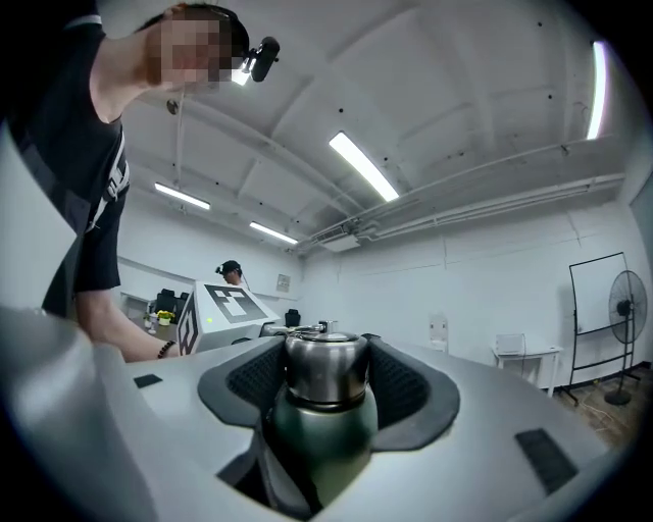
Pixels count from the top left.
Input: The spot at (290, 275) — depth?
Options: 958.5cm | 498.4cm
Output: 498.4cm
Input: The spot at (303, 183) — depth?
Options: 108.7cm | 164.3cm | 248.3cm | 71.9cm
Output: 248.3cm
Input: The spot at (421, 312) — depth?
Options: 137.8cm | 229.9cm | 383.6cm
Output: 229.9cm
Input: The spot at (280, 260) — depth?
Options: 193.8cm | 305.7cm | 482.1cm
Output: 482.1cm
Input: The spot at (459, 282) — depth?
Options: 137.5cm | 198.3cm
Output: 198.3cm
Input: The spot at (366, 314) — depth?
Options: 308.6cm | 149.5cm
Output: 308.6cm
